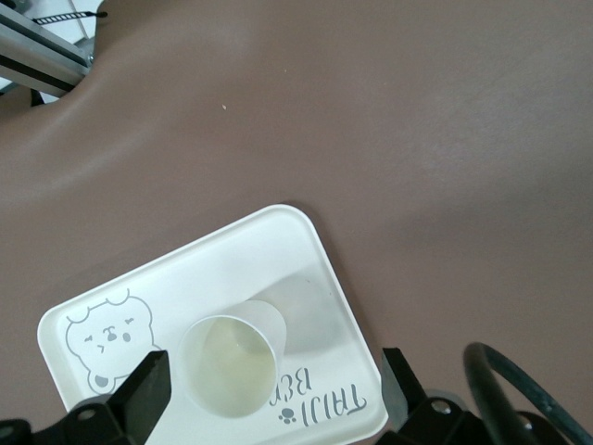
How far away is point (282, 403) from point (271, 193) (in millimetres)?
198

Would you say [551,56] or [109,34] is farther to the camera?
[109,34]

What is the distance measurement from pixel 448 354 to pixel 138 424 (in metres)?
0.268

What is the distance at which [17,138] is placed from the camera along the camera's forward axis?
0.365 metres

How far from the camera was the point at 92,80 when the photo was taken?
0.343 meters

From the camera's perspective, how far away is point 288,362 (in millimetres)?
334

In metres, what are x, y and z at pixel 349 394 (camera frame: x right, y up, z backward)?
(0.046, -0.154, -0.323)

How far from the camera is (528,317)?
29.6cm

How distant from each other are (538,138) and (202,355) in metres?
0.323

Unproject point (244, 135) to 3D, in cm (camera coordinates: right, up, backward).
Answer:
(-5.0, 8.1, -33.1)

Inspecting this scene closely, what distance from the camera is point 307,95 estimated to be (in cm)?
31.9

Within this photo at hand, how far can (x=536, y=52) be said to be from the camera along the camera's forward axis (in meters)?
0.287

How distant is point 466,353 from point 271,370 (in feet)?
0.656

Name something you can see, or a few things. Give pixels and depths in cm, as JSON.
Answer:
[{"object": "cup", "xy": [227, 365], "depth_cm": 30.1}, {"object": "bear tray", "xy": [306, 240], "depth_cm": 32.3}]

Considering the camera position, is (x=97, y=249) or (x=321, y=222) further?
(x=97, y=249)

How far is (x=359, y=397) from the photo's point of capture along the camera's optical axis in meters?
0.321

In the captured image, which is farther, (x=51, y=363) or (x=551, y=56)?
(x=51, y=363)

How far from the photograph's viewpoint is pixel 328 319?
1.062 feet
